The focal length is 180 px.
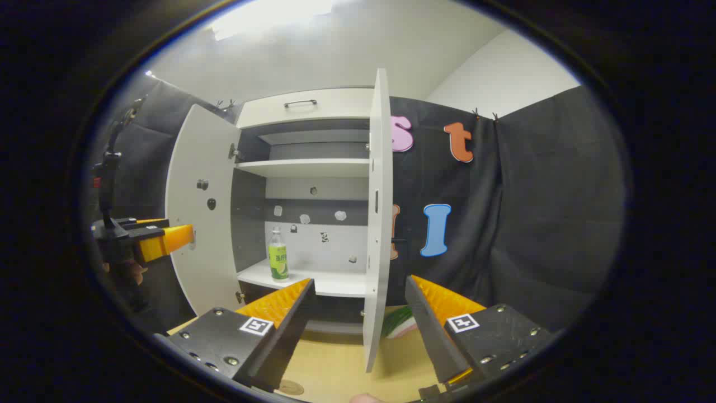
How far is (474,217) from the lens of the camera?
866mm

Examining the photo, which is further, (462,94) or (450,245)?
(462,94)

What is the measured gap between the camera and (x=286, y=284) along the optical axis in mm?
537

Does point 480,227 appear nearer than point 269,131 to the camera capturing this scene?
No

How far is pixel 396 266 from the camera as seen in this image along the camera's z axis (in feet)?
2.892

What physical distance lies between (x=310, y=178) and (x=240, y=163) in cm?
33.2

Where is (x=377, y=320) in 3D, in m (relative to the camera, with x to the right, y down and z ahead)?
(0.031, 0.217, 0.241)

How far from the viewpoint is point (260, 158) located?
0.681 meters

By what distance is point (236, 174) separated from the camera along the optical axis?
52.8cm

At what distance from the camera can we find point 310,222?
0.790 m

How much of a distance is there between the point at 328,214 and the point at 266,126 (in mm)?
496

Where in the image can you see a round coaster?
[290,387]

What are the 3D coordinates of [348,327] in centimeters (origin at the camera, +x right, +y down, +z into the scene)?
(-4.4, 57.6, 58.3)

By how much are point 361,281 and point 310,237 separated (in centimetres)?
33.0

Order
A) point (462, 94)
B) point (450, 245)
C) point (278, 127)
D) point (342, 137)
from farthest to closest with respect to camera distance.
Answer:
point (462, 94) > point (450, 245) > point (342, 137) > point (278, 127)

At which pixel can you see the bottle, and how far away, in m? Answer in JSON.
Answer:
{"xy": [278, 254], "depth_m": 0.544}

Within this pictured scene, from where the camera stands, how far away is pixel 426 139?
0.847 meters

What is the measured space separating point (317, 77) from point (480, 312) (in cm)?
237.6

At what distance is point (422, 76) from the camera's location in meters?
1.604
